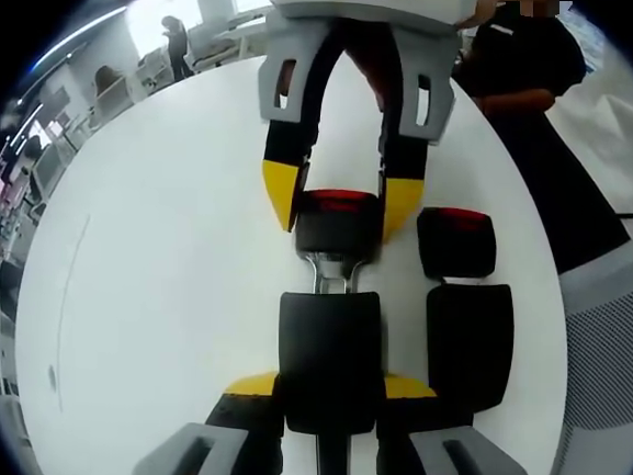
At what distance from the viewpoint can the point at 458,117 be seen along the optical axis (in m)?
0.226

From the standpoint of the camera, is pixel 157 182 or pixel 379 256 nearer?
pixel 379 256

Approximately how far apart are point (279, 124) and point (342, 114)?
0.459 feet

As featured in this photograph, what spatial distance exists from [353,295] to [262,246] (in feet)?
0.255

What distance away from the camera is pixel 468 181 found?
17.5cm

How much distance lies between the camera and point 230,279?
145mm

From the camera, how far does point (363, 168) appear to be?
183 mm

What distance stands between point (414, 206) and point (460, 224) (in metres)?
0.032

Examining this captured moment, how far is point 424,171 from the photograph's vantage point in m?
0.111

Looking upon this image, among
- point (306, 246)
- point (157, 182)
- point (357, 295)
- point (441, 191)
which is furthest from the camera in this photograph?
point (157, 182)

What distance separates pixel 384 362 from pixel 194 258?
0.146 m

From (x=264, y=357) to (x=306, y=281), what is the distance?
53 millimetres

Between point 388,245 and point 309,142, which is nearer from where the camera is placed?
point 309,142

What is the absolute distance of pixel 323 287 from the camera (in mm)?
137

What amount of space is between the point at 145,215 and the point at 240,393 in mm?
193

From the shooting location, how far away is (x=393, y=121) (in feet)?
0.336

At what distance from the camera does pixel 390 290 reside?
0.441 ft

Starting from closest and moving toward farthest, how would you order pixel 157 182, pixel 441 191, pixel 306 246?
pixel 306 246
pixel 441 191
pixel 157 182

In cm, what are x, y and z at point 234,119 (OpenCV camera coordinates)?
(-9.7, -14.2, 23.9)

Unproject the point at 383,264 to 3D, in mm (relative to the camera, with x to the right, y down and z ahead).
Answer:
(42, 17, 143)

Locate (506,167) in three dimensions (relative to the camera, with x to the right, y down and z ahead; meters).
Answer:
(0.206, -0.086, 0.185)

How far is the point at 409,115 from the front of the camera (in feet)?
0.319

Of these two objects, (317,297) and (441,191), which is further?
(441,191)
